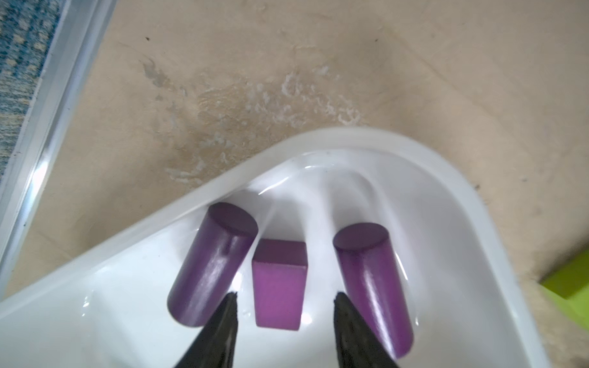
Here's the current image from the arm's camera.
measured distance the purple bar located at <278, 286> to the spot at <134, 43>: 15.2cm
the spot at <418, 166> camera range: 6.2cm
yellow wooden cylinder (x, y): yellow wooden cylinder not visible
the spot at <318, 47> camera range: 11.8cm
